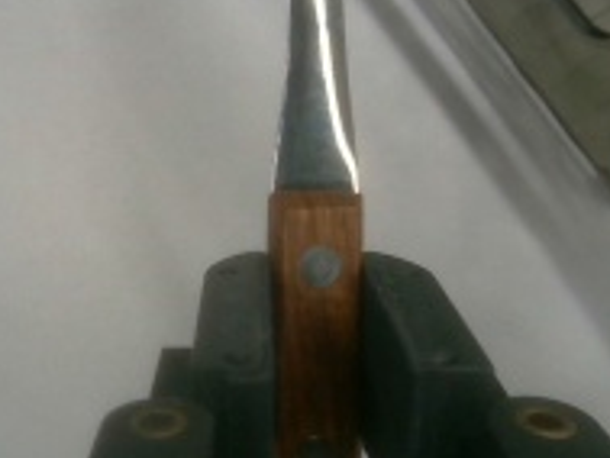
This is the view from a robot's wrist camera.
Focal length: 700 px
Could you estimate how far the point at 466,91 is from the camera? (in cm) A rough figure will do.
19
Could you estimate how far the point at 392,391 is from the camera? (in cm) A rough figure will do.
8
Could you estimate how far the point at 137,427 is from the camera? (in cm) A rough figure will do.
6
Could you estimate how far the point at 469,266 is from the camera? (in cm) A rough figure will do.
18
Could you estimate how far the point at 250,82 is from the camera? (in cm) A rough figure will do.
19
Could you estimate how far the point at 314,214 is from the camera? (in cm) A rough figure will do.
8
